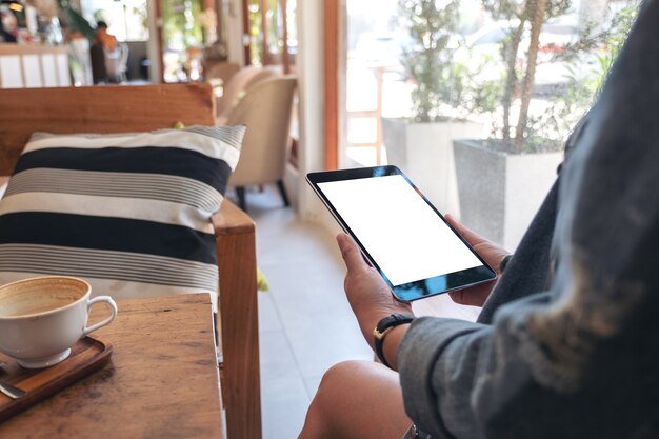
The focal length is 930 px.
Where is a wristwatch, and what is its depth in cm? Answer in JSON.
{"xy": [386, 328], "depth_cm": 101.4}
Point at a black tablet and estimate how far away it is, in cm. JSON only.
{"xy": [399, 232], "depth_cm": 117.0}
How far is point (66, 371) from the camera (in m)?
1.036
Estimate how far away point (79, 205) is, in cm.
149.8
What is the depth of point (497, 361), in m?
0.825
